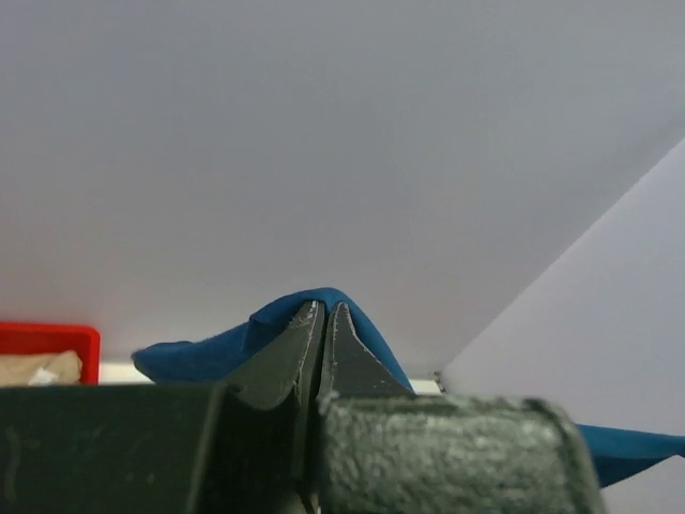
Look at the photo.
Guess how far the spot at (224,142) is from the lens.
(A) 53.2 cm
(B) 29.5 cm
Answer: A
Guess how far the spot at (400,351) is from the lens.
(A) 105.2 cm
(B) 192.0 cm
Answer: A
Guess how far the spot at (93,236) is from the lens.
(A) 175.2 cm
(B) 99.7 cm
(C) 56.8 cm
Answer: C
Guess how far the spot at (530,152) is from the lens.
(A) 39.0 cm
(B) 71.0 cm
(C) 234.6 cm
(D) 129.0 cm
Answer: B
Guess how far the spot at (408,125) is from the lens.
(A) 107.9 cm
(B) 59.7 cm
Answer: B
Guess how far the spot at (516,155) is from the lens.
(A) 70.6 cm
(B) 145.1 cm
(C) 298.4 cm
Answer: A
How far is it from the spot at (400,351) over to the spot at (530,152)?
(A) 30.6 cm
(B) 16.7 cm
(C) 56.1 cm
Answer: C
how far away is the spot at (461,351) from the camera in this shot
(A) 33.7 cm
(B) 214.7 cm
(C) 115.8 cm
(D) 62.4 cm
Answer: C
